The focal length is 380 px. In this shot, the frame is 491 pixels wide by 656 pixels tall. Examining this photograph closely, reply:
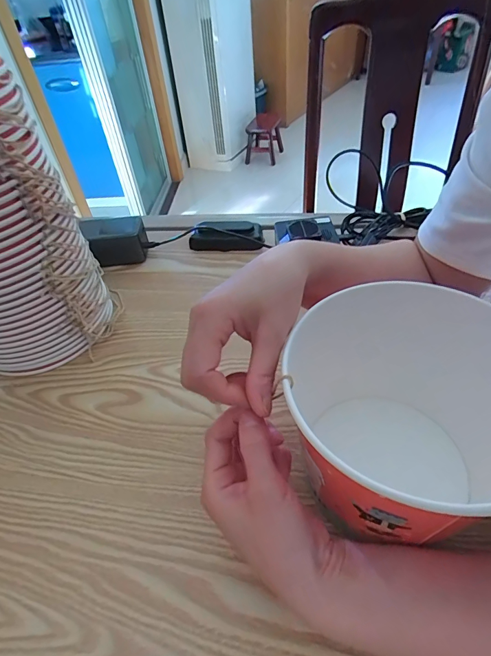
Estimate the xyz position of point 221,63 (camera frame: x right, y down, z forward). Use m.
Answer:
(-0.156, -1.680, 2.433)

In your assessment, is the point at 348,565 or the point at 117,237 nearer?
the point at 348,565

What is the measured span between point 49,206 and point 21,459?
236 mm

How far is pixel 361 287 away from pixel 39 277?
295mm

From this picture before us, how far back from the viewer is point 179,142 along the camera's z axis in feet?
8.605

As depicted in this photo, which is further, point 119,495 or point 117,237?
point 117,237

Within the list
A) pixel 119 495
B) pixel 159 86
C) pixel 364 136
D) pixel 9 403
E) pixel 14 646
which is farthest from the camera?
pixel 159 86

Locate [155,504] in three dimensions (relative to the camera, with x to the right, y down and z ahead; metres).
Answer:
(-0.075, 0.147, 0.319)

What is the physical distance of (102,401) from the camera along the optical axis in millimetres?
395

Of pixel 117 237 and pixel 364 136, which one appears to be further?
pixel 364 136

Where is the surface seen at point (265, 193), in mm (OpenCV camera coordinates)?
(128, -881, 2515)

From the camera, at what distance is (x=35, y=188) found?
0.330m

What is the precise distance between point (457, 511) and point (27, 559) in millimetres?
306

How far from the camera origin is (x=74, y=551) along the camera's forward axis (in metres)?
0.296

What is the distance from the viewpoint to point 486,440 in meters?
0.308

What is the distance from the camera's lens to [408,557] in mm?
239

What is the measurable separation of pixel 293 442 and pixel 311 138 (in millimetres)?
964

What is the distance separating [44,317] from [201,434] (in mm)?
202

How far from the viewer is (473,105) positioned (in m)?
0.979

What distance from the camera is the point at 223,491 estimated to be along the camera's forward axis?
24.2 centimetres

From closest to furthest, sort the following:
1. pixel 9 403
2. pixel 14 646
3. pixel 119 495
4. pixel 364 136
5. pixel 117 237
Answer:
pixel 14 646 < pixel 119 495 < pixel 9 403 < pixel 117 237 < pixel 364 136

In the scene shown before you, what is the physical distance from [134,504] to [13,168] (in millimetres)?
294

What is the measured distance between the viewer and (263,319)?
24.7cm
